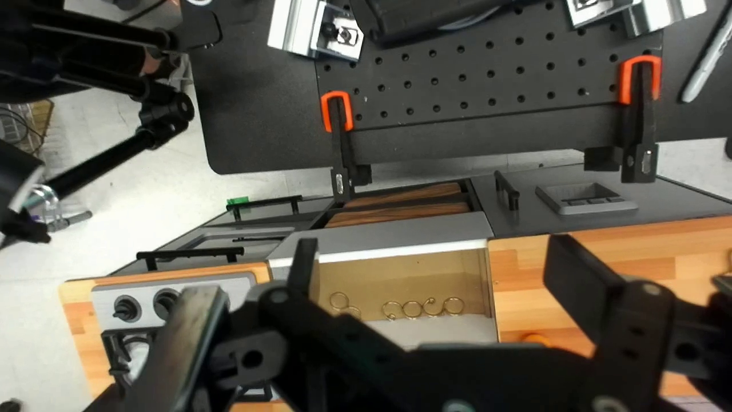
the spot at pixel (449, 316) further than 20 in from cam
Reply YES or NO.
YES
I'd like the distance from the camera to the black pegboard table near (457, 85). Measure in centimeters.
That's 42.6 cm.
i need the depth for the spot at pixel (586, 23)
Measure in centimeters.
38.3 cm.
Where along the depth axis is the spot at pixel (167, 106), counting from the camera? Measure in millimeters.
448 mm, roughly.
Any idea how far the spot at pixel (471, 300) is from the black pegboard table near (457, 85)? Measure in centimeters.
Close to 40.8 cm.
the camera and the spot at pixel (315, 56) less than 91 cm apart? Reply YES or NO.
YES
